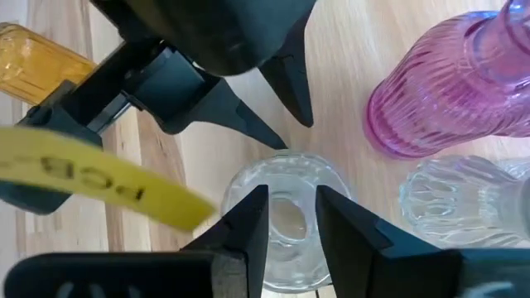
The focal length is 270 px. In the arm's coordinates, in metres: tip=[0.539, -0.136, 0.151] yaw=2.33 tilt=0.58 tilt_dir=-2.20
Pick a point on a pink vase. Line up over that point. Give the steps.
Pink vase: at (451, 98)
Going straight down, the gripper lands at: (299, 199)
Error right in the picture ≈ 0.072 m
Error up in the picture ≈ 0.044 m
Picture right, in the arm's axes = (cos(yaw), sin(yaw)) = (cos(2.33), sin(2.33)) = (-0.688, 0.725)
Picture up, in the arm's axes = (-sin(yaw), cos(yaw)) = (-0.725, -0.688)
Move = error right * picture right + error up * picture up = 0.072 * (-0.688, 0.725) + 0.044 * (-0.725, -0.688) = (-0.081, 0.022) m
New position = tip + move = (0.539, -0.136) + (-0.081, 0.022) = (0.458, -0.114) m
Length of the move = sqrt((-0.081)^2 + 0.022^2) = 0.084 m
Already lined up (within 0.02 m)? 0.084 >= 0.02, so no
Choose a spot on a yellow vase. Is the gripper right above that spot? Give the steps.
Yellow vase: at (39, 63)
Going straight down, the gripper lands at: (299, 199)
Error right in the picture ≈ -0.203 m
Error up in the picture ≈ 0.103 m
Picture right, in the arm's axes = (cos(yaw), sin(yaw)) = (cos(2.33), sin(2.33)) = (-0.688, 0.725)
Picture up, in the arm's axes = (-sin(yaw), cos(yaw)) = (-0.725, -0.688)
Move = error right * picture right + error up * picture up = -0.203 * (-0.688, 0.725) + 0.103 * (-0.725, -0.688) = (0.065, -0.218) m
New position = tip + move = (0.539, -0.136) + (0.065, -0.218) = (0.604, -0.354) m
Length of the move = sqrt(0.065^2 + (-0.218)^2) = 0.227 m
Lined up (within 0.02 m)? 0.227 >= 0.02, so no
